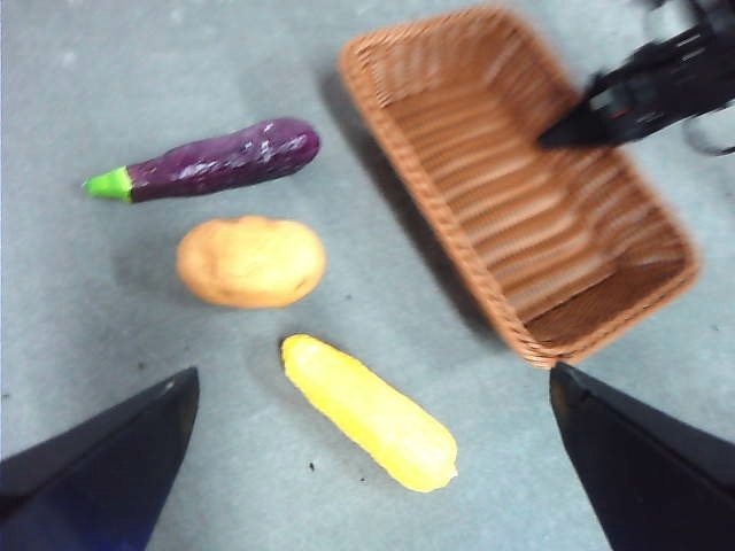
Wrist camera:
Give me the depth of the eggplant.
Looks like 37.8 cm.
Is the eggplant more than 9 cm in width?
no
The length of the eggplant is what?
It measures roughly 15.9 cm.
